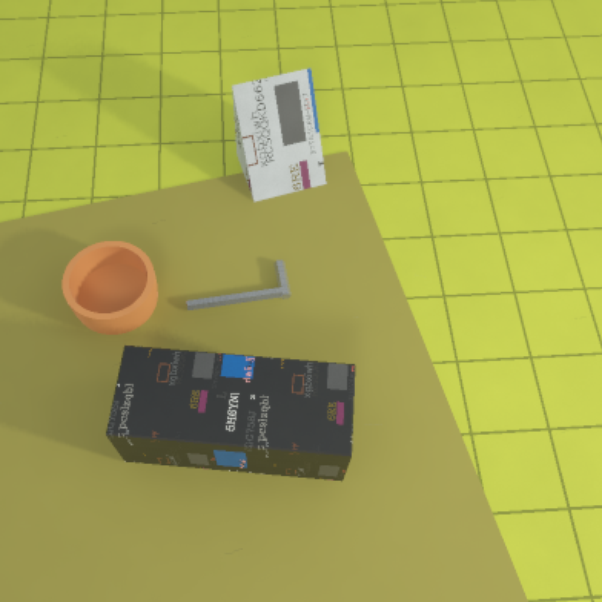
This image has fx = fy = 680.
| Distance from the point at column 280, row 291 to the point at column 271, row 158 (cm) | 8.5cm |
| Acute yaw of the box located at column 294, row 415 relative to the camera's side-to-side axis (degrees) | 4 degrees |
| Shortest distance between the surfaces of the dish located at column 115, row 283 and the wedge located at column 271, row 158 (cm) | 7.9cm |
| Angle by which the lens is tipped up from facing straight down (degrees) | 29 degrees |
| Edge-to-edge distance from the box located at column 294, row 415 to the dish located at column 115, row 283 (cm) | 3.0cm |
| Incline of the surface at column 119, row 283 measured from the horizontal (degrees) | 0 degrees |
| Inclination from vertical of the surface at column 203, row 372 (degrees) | 90 degrees |
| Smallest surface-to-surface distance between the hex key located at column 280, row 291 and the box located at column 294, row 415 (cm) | 4.4cm |
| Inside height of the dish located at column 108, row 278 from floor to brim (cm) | 1.7cm |
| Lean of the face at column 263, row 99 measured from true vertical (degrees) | 34 degrees |
